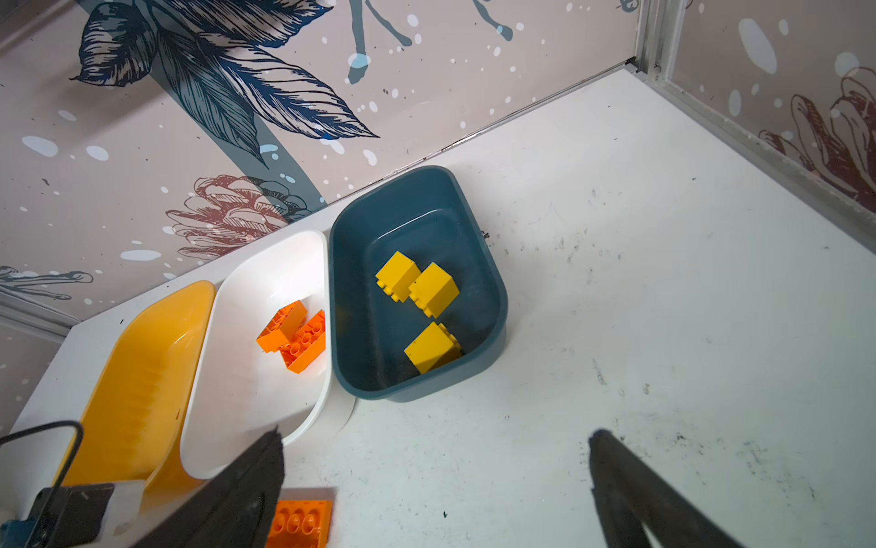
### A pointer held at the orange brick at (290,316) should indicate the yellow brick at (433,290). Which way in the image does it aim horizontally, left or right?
right

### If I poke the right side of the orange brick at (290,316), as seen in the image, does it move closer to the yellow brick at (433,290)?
no

